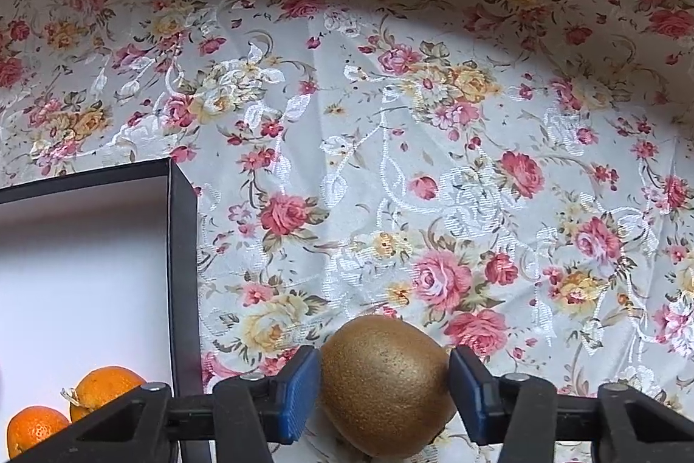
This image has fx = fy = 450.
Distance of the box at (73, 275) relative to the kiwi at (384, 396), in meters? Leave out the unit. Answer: 0.165
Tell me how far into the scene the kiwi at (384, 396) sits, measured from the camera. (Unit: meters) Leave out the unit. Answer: 0.138
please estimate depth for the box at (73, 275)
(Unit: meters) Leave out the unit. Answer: 0.186
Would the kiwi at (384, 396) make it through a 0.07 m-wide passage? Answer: Yes.
